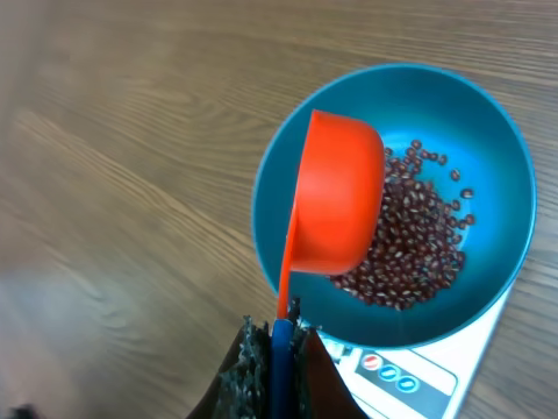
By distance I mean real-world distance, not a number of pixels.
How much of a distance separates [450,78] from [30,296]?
2.147ft

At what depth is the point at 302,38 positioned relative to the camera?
0.398m

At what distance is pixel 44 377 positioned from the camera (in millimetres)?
537

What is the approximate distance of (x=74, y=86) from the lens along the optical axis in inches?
25.28

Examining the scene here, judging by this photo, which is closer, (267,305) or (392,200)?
(392,200)

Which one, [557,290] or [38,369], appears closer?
[557,290]

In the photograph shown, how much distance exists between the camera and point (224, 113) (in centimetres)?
44.0

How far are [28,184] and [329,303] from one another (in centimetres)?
63.4

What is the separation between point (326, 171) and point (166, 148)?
39.5cm

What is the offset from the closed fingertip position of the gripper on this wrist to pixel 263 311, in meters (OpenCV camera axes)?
(-0.017, 0.063, 0.267)

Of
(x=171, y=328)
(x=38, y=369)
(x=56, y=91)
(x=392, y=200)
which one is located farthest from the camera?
(x=56, y=91)

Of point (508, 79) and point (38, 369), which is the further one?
point (38, 369)

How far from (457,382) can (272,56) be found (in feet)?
1.161

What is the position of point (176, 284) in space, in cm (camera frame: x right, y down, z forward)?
(-11.6, 8.5, 43.1)

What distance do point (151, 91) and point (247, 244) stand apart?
11.01 inches

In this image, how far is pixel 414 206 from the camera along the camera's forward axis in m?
0.254

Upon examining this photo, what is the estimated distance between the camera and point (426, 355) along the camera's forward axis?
0.850ft

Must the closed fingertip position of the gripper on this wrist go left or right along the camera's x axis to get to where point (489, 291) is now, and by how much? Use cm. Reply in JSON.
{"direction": "right", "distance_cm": 10.7}

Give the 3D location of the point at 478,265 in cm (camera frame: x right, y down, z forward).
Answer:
(12.4, 3.5, 22.9)

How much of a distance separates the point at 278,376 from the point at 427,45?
0.330m

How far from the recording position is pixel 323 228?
0.129 m

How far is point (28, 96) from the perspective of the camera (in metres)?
0.733

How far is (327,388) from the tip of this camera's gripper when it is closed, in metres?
0.032

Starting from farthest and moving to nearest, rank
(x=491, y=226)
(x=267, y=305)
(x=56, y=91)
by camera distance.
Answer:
(x=56, y=91), (x=267, y=305), (x=491, y=226)

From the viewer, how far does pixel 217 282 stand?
1.310 feet

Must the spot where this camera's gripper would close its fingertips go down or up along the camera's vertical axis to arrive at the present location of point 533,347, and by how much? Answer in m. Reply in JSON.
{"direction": "down", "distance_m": 0.058}

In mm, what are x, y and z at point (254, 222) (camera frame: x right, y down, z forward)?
(-17, 9, 260)
